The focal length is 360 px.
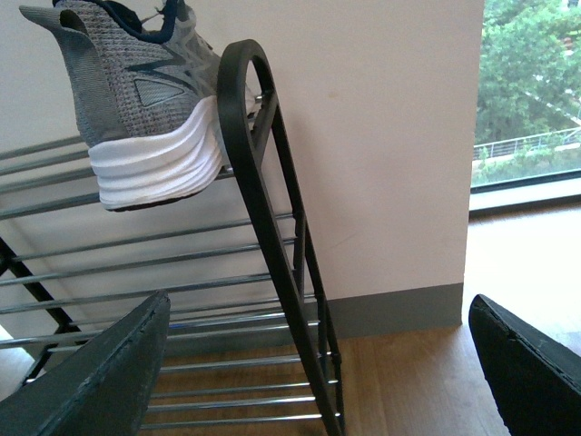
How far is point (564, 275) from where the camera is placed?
738 mm

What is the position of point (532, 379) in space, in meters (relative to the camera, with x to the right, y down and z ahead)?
(0.052, 0.034, 0.077)

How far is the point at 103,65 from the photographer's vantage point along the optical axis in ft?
0.697

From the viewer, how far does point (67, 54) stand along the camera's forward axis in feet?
0.680

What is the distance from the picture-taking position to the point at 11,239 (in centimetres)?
60.2

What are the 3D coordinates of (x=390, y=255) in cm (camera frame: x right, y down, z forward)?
(17.0, 5.7, 61.6)

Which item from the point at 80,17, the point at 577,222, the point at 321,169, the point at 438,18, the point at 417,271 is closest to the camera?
the point at 80,17

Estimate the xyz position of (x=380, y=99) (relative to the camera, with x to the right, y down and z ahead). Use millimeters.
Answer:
(117, -160, 469)

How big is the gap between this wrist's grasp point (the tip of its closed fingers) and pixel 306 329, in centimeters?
28.6

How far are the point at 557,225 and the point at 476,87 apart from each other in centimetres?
61.6

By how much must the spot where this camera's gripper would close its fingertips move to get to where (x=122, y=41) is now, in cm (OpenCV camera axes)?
(-10.9, -13.1, 11.4)

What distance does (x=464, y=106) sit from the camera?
0.475 metres

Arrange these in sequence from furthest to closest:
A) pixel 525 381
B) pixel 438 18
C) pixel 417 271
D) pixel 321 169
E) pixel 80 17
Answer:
pixel 417 271 → pixel 321 169 → pixel 438 18 → pixel 80 17 → pixel 525 381

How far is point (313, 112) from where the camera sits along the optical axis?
0.476 meters

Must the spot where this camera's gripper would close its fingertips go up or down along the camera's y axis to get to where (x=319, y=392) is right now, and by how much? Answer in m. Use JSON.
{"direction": "down", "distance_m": 0.188}

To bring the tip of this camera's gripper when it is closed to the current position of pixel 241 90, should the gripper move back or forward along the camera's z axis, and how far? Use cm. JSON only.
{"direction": "forward", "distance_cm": 14.5}

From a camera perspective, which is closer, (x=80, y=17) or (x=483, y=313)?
(x=483, y=313)

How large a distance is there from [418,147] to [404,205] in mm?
95

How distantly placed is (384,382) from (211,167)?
0.529 meters

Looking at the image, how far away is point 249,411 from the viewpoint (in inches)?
24.99

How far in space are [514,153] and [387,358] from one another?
731 millimetres

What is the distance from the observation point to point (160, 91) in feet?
0.773

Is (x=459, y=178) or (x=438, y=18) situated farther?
(x=459, y=178)

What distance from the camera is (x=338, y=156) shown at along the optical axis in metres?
0.512

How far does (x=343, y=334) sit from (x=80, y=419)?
704 millimetres

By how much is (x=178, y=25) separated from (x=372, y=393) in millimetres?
604

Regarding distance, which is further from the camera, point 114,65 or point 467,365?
point 467,365
